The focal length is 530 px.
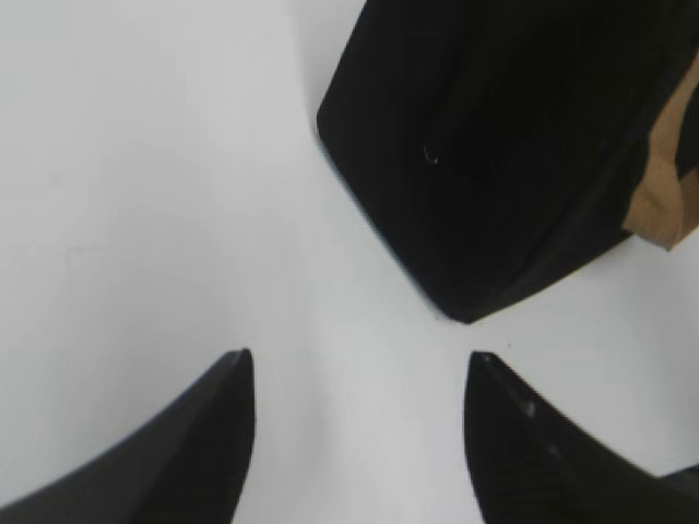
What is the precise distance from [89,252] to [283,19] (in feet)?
0.647

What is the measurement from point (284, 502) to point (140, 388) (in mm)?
88

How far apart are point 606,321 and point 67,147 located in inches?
12.46

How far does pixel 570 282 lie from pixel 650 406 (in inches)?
2.94

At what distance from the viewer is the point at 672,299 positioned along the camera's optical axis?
1.006 ft

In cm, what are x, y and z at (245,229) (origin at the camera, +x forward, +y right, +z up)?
(29.7, -6.0, 0.9)

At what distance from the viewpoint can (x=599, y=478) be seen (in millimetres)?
72

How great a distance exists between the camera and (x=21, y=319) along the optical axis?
0.267 metres

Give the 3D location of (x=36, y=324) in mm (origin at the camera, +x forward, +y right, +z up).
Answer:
(267, -156, -38)

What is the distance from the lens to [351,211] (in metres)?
0.312

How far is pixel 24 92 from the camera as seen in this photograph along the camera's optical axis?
31.6 cm

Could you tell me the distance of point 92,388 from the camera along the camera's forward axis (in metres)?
0.260

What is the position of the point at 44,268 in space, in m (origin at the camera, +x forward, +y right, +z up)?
(0.278, -0.158, -0.011)

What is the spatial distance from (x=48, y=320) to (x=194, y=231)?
83mm

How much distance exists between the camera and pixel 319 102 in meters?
0.340

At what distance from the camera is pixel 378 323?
28.6 centimetres

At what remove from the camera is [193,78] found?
1.092 feet

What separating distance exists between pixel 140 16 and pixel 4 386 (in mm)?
236
